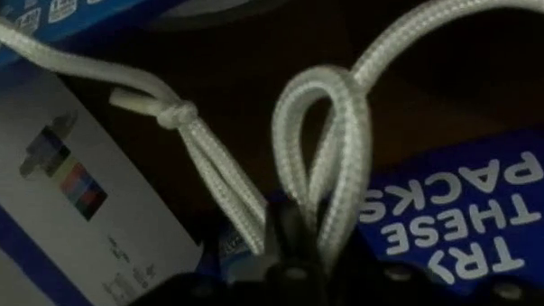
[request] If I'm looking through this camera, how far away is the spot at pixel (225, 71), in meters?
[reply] 0.457 meters.
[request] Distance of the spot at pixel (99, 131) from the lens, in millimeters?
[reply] 274 millimeters.
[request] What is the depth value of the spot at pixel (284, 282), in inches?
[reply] 4.9 inches.
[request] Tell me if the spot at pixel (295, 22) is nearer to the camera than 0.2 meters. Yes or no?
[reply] No.
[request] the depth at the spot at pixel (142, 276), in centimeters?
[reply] 28.7 centimeters.
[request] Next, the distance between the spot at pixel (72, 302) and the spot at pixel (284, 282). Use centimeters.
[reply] 16.4 centimeters.
